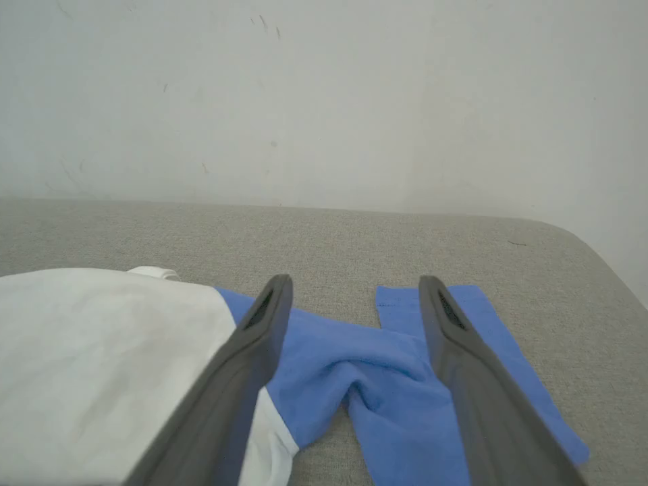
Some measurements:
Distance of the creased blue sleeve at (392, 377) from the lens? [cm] That's 20.3 cm.
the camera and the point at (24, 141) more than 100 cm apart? No.
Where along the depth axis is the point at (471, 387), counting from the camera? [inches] I'd say 2.6 in.
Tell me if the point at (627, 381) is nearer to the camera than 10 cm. No.
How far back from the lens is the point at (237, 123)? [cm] 52.6 cm or so.
